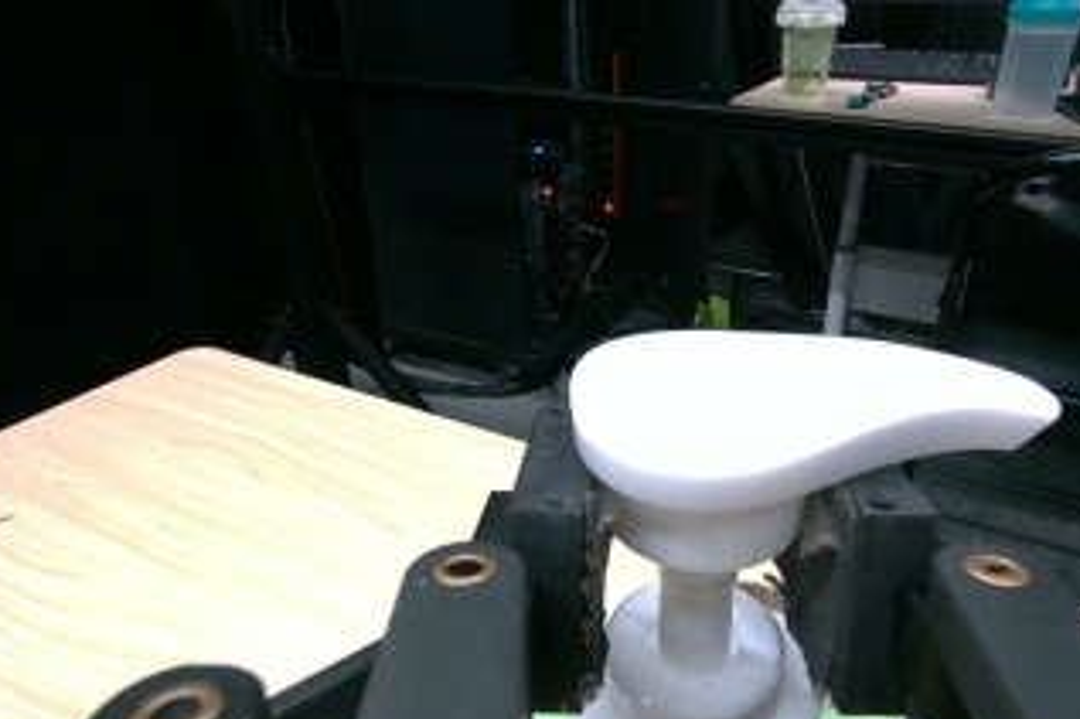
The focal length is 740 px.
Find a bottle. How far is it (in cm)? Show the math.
Position in the image: (1030, 97)
Edge pixels: (1001, 50), (1068, 63)
Span in the image = √((1068 − 1001)² + (63 − 50)²) = 68 px
True span ≈ 8.3 cm
Distance from the camera = focal length × true span ÷ span in the image = 740 × 8.3 ÷ 68 = 90.3 cm
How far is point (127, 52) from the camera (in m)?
1.247
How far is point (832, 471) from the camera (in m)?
0.083
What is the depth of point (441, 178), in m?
1.588
